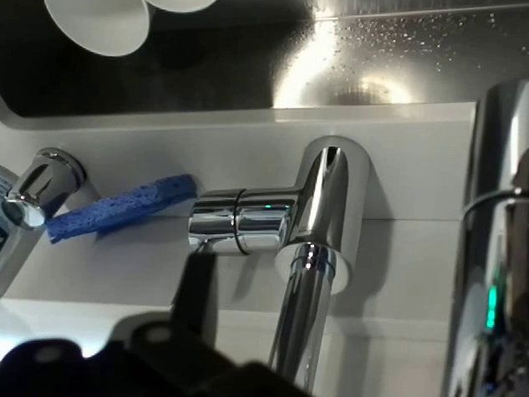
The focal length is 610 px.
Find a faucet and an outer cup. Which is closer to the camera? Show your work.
Faucet: at (299, 221), depth ~ 40.7 cm
Outer cup: at (99, 10), depth ~ 51.0 cm
Depths: 40.7 < 51.0
Answer: faucet
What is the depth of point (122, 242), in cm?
54.4
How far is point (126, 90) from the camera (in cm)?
54.2
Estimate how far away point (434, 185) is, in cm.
46.9
